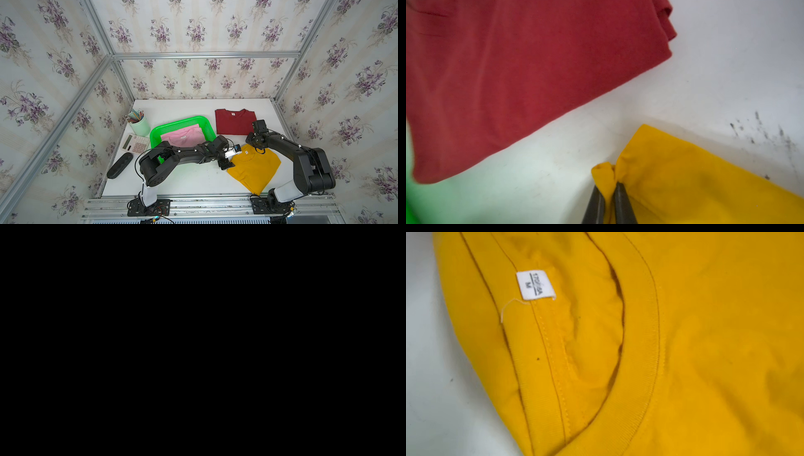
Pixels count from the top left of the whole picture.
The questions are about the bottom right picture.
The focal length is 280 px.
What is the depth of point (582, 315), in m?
0.148
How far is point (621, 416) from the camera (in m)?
0.134
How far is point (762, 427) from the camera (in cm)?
14.2
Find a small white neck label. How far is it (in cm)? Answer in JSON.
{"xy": [534, 284], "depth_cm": 14.3}
